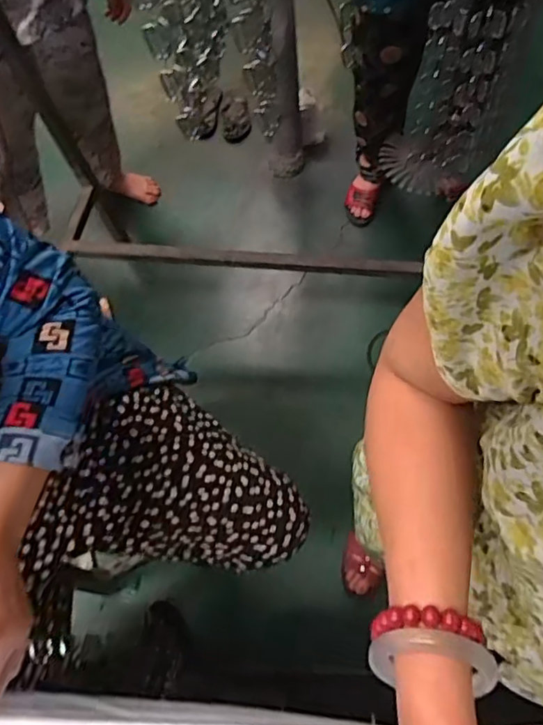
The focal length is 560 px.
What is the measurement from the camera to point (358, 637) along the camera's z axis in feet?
4.194

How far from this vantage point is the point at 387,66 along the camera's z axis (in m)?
1.156

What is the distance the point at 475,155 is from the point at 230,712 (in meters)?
1.051

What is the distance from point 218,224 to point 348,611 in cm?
106.4

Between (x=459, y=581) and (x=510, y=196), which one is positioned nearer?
(x=510, y=196)

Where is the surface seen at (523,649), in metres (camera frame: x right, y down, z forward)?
(0.181, 0.193, 0.415)

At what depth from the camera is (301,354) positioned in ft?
4.919

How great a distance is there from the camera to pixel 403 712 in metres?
0.296

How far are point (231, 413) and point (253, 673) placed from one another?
0.567 meters

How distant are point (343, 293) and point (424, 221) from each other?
380 mm

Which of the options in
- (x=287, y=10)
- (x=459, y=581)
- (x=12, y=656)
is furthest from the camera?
(x=287, y=10)

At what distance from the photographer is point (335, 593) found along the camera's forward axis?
52.31 inches

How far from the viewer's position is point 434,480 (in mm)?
321

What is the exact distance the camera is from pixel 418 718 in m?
0.288

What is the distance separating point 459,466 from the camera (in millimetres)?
322

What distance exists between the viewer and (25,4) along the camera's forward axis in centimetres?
104.8

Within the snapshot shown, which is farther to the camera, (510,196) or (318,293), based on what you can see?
(318,293)

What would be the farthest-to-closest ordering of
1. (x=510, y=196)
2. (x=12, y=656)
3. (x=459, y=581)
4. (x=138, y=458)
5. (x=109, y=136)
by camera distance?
(x=109, y=136)
(x=138, y=458)
(x=12, y=656)
(x=459, y=581)
(x=510, y=196)

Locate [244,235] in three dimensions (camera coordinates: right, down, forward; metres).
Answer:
(-0.069, -0.407, 1.677)

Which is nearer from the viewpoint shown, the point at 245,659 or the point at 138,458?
the point at 138,458

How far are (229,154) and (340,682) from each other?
5.070 feet

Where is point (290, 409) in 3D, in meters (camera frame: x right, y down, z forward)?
(0.066, 0.101, 1.527)

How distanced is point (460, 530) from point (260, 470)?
46.6 cm
